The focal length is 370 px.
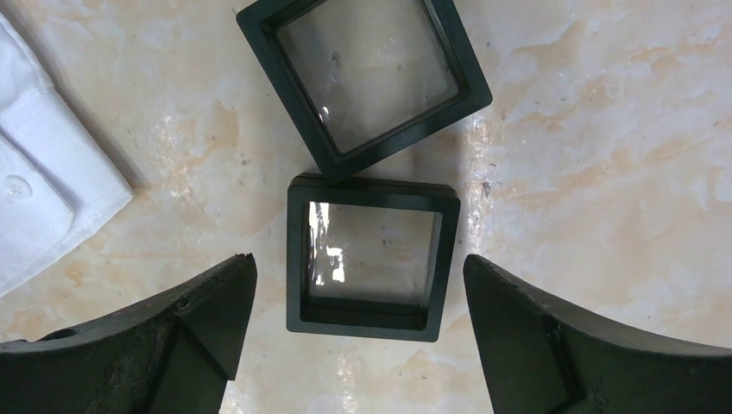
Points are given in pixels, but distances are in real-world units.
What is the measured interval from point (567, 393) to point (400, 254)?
0.109 metres

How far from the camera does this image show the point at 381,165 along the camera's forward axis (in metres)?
0.165

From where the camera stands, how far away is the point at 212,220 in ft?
0.579

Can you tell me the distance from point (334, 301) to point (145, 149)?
4.36 inches

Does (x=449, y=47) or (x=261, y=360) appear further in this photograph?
(x=261, y=360)

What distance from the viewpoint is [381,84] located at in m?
0.153

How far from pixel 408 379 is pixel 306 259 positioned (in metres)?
0.089

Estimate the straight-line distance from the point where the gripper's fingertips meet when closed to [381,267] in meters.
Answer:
0.034

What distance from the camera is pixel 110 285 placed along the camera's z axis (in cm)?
19.1

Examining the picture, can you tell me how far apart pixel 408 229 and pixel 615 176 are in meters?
0.093

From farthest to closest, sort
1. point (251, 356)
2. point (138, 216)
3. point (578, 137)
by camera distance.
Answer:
1. point (251, 356)
2. point (138, 216)
3. point (578, 137)

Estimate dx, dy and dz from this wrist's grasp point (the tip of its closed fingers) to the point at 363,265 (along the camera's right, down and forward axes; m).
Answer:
(0.003, 0.006, 0.031)

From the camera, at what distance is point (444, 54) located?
147mm

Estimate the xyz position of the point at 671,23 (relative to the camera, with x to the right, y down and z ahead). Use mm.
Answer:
(118, -72, 142)

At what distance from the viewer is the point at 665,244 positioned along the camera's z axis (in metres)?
0.170

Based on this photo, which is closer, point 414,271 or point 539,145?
point 539,145

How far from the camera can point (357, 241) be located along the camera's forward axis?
0.176 m

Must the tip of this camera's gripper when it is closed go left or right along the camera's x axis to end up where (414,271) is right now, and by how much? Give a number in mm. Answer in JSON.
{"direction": "right", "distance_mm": 27}

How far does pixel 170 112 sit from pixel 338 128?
74mm

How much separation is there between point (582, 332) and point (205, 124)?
15.6 centimetres

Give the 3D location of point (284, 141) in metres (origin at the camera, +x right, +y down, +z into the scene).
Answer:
(-0.036, -0.030, 0.163)

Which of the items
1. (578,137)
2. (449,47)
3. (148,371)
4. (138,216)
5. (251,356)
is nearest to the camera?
(148,371)

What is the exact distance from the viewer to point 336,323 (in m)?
0.173

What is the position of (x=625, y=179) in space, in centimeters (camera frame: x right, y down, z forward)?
(11.3, -1.3, 16.2)

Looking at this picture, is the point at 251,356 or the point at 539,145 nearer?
the point at 539,145

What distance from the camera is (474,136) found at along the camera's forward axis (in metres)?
0.159

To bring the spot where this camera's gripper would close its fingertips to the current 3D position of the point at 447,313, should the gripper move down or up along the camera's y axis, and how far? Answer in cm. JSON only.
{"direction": "down", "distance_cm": 3.2}
